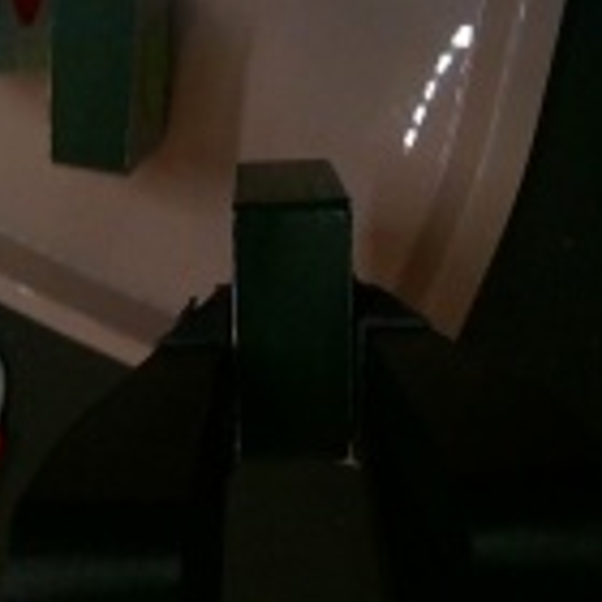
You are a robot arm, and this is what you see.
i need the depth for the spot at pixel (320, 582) about 22 cm
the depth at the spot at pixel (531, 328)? about 20 cm
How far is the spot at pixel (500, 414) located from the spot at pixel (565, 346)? about 13 cm
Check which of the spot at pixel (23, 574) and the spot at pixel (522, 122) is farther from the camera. the spot at pixel (522, 122)
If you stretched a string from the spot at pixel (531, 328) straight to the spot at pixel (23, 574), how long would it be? about 17 cm
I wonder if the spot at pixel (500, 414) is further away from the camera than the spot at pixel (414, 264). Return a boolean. false
